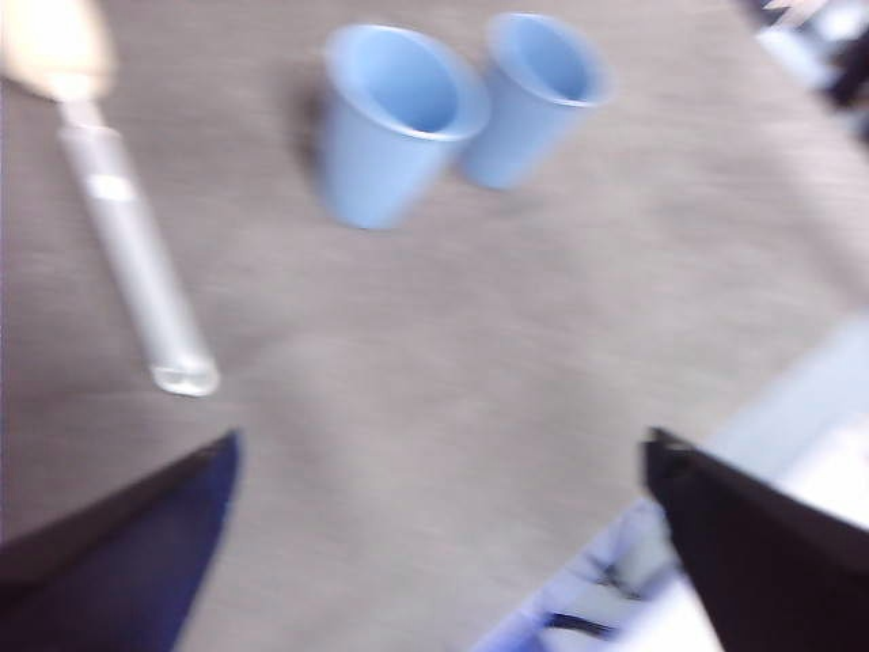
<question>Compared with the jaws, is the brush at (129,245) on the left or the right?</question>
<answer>left</answer>
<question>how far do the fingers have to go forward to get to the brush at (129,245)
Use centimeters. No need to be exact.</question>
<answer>22</answer>
